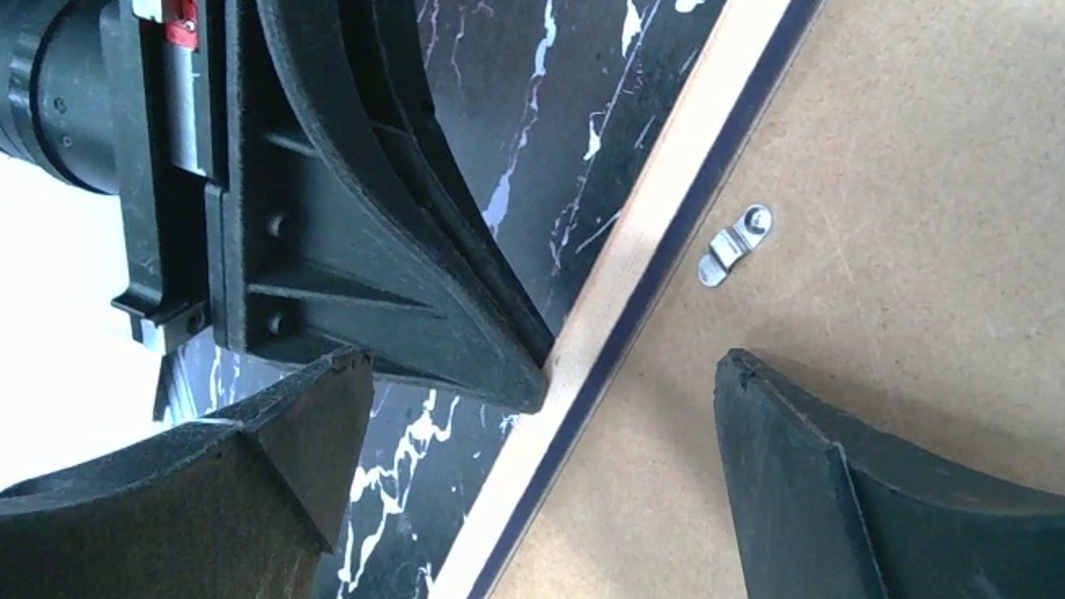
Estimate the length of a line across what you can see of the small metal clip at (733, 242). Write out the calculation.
True span ≈ 2.2 cm
Opposite edges: (698, 278), (767, 209)
Apparent span = sqrt((767 - 698)^2 + (278 - 209)^2) = 98 px
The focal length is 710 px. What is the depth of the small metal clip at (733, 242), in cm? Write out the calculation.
Depth = focal length * true span / apparent span = 710 * 2.2 / 98 = 15.9 cm
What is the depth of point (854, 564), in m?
0.078
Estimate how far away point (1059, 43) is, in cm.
11.1
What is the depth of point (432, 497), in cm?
27.4
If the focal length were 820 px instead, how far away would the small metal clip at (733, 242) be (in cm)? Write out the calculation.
Depth = focal length * true span / apparent span = 820 * 2.2 / 98 = 18.4 cm
